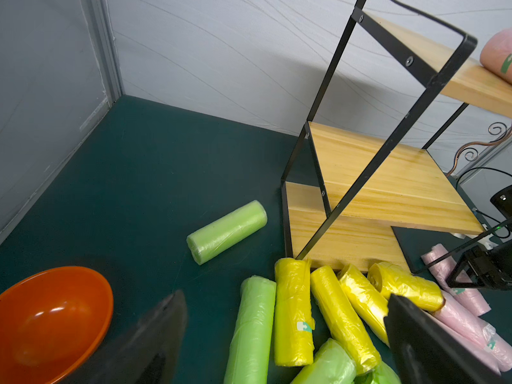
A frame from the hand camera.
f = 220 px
Does the light green roll seen at <231, 228> sit on the left-hand side of the gripper in this picture? yes
By how much should the gripper move forward to bring its tips level with the outermost yellow roll seen at <344, 323>? Roughly is fine. ~5 in
My fingers need to get to the orange bowl seen at <47, 320>. Left or right, up or down, forward or back, by how much each? Roughly is fine. left: 11 in, down: 6 in, forward: 4 in
how to center the jaws on the outermost yellow roll seen at <344, 323>? left or right, up or down, how much
Roughly is fine. right: 3 in, down: 9 in
How far must you still advance to be level with the light green roll seen at <231, 228>? Roughly is fine. ~9 in
